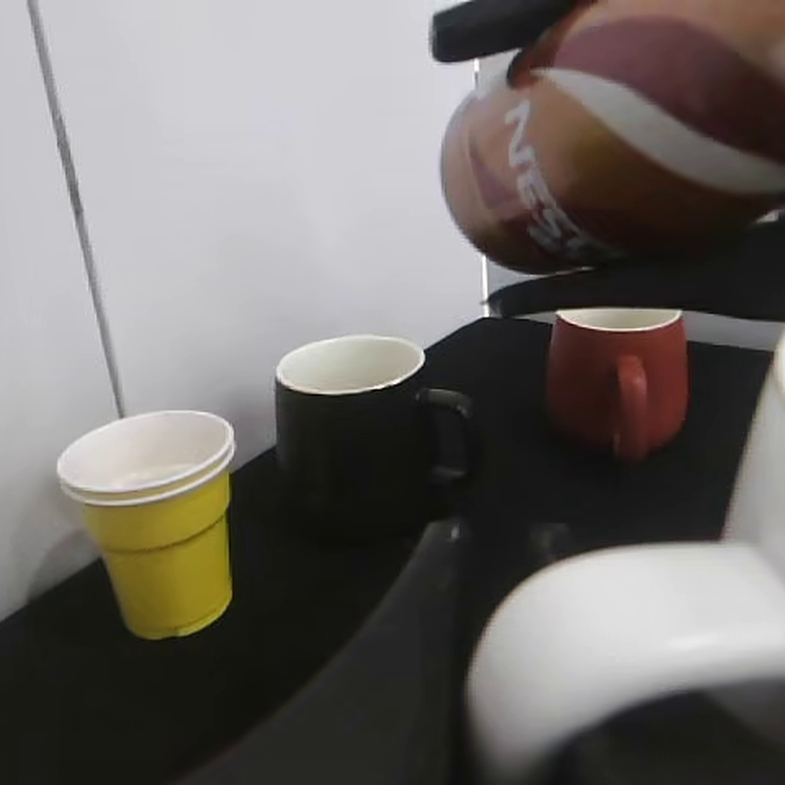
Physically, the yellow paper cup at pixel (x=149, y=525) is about 10.4 centimetres in length.
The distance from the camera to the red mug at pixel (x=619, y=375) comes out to 48.2 centimetres.
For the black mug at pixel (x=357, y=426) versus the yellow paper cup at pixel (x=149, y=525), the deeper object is the black mug.
